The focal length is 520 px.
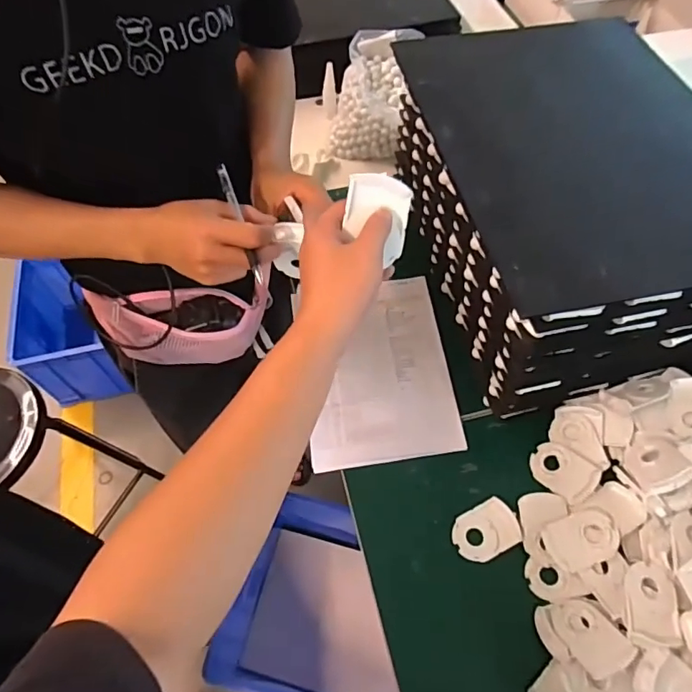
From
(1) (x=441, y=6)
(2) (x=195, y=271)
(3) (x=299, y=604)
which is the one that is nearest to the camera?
(2) (x=195, y=271)

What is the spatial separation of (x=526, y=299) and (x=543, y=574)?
1.127 ft

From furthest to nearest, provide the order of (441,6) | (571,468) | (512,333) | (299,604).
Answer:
1. (299,604)
2. (441,6)
3. (571,468)
4. (512,333)

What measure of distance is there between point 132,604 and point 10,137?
1.570 feet

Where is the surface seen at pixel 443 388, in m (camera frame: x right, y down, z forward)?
(0.140, 0.061, 0.740)

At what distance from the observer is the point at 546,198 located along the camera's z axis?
0.569m

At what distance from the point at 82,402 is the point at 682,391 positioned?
64.24 inches

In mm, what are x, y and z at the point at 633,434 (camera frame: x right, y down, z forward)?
(375, 115, 673)

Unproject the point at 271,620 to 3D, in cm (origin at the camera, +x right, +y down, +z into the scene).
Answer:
(-19.4, 71.6, 134.9)

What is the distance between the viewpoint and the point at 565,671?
1.771 ft

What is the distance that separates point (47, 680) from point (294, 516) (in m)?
1.190

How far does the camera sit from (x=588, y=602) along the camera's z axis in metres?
0.582

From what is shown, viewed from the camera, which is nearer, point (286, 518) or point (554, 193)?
point (554, 193)

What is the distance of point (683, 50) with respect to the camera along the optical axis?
99.7 centimetres

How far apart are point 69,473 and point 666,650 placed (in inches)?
59.90

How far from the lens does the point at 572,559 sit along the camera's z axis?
0.594 meters

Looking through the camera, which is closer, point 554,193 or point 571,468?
point 554,193

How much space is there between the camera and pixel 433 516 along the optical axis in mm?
648

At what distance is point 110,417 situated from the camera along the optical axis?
1.666 meters

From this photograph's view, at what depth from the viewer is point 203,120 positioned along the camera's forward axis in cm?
67.8

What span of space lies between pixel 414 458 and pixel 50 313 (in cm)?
145.5

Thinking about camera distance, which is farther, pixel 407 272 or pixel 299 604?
pixel 299 604

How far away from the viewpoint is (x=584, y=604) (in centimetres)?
58.2
